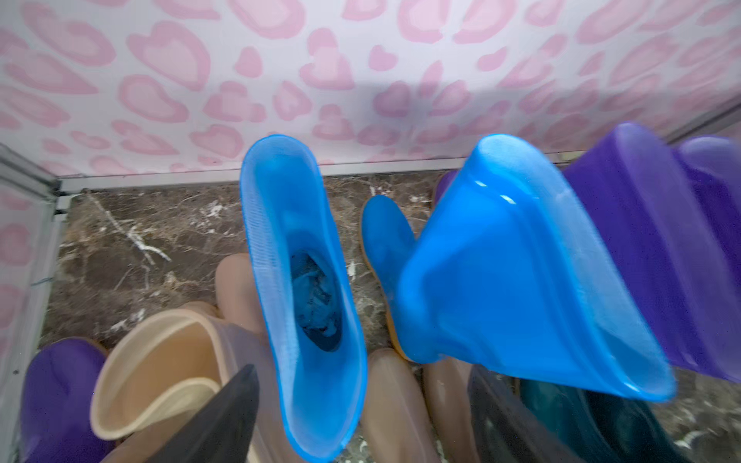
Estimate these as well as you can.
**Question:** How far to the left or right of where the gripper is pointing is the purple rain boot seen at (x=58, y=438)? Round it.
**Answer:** left: 31 centimeters

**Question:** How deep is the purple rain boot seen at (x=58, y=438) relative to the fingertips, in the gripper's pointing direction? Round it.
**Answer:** 8 centimeters

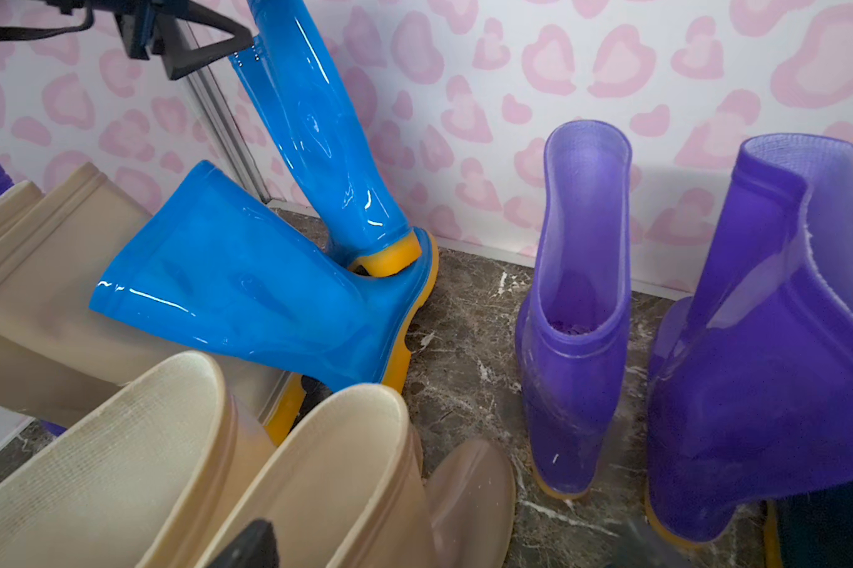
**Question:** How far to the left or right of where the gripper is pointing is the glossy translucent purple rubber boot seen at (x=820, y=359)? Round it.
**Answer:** right: 15 centimeters

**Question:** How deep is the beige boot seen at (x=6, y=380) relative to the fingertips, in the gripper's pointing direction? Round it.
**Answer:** 20 centimeters

